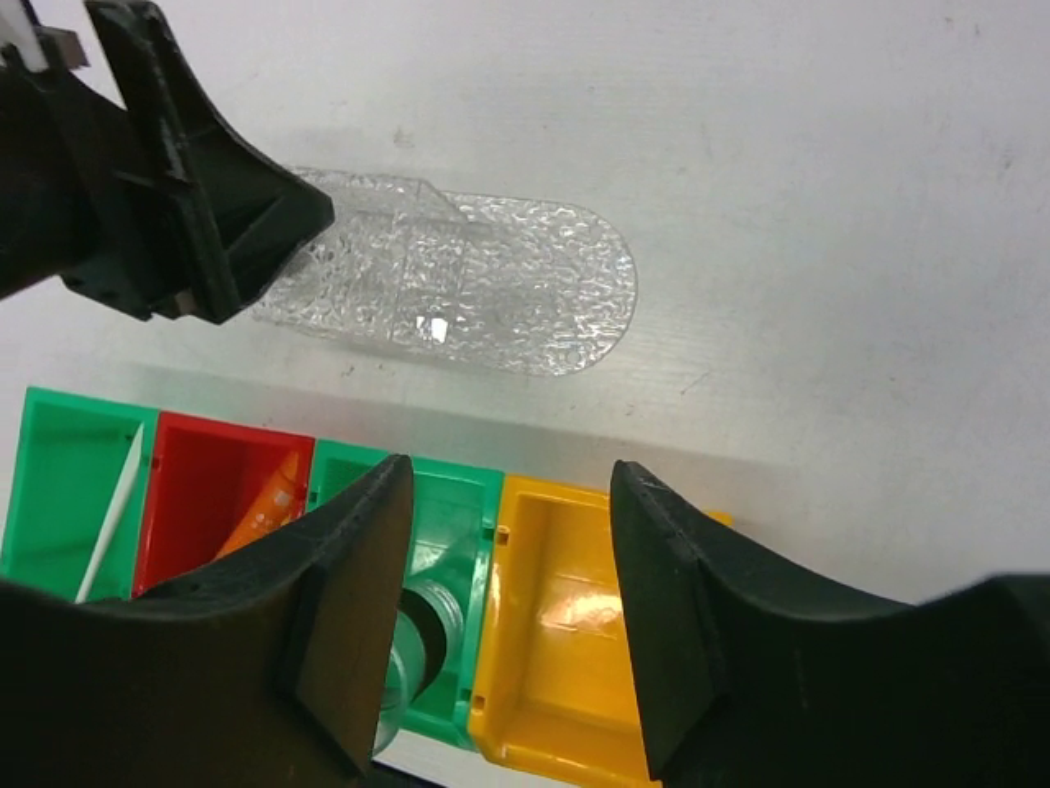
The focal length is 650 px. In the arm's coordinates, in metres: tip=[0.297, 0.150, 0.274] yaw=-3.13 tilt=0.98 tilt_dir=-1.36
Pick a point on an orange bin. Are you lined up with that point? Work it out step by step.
Orange bin: at (552, 706)
Where the gripper would land if lowered vertically: (637, 457)
Gap right in the image ≈ -0.056 m
Gap up in the image ≈ -0.159 m
Image right, in the arm's axes = (cos(yaw), sin(yaw)) = (cos(-3.13), sin(-3.13)) = (-1.000, -0.012)
Image up, in the arm's axes = (-sin(yaw), cos(yaw)) = (0.012, -1.000)
Move = gap right × image right + gap up × image up = -0.056 × (-1.000, -0.012) + (-0.159) × (0.012, -1.000) = (0.054, 0.160) m
Goal = tip + move = (0.297, 0.150) + (0.054, 0.160) = (0.351, 0.310) m
Distance to move = √(0.054² + 0.160²) = 0.169 m
Lined up (within 0.02 m)? 0.169 ≥ 0.02, so no
